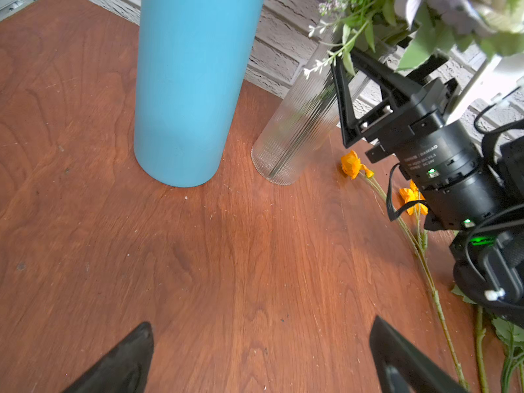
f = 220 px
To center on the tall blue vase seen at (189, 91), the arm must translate left.
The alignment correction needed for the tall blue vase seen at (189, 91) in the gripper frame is 61 mm to the left and 83 mm up.
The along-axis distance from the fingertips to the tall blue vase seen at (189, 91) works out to 136 mm.
